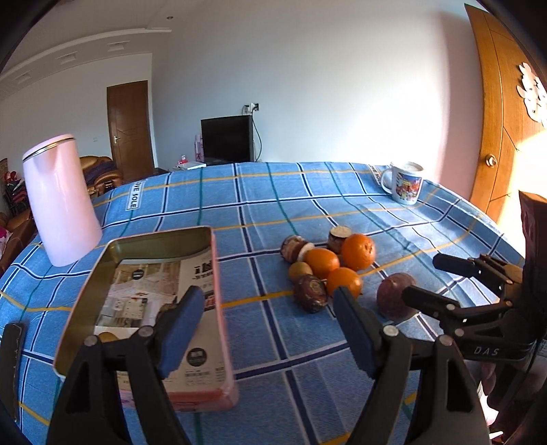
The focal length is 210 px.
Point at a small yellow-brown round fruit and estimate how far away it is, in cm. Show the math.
Position in the image: (299, 268)
Opposite edges: (289, 275), (309, 265)
Apparent size = sqrt((309 - 289)**2 + (275 - 265)**2) = 22 px
Actual size ~ 2.5 cm
Depth = focal length * actual size / apparent size = 210 * 2.5 / 22 = 23.9 cm
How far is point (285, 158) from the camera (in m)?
1.601
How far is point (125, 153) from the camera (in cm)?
321.0
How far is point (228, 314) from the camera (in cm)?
19.5
